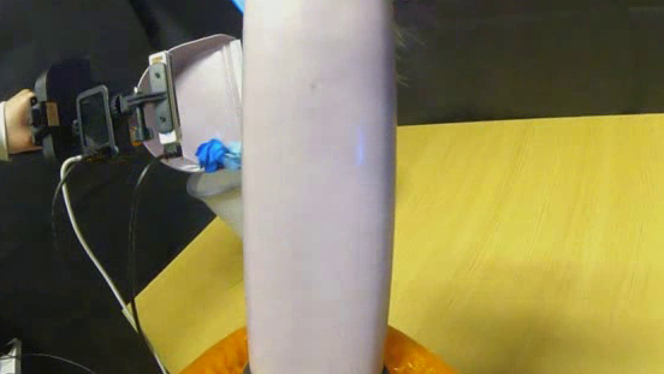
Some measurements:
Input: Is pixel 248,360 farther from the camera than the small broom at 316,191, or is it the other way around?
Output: Pixel 248,360.
